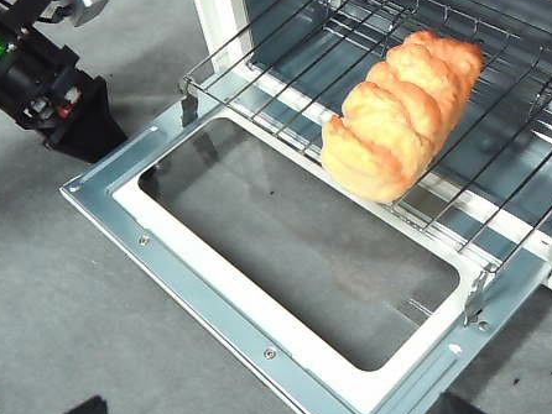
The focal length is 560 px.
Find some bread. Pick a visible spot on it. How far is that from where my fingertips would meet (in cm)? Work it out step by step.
Where the fingertips would meet: pixel (276, 412), depth ≈ 12.3 cm
Bread: pixel (401, 113), depth ≈ 29.2 cm
Forward = object depth - fingertip depth = 29.2 - 12.3 = 16.9 cm
Right of the fingertips ≈ 6.7 cm
Down from the fingertips ≈ -11.6 cm
Distance = √(forward² + right² + down²) = √(16.9² + 6.7² + (-11.6)²) = 21.6 cm
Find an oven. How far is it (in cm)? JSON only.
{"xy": [357, 304], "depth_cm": 37.4}
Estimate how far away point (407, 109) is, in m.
0.29
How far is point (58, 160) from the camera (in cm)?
47.9
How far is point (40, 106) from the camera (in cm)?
38.8
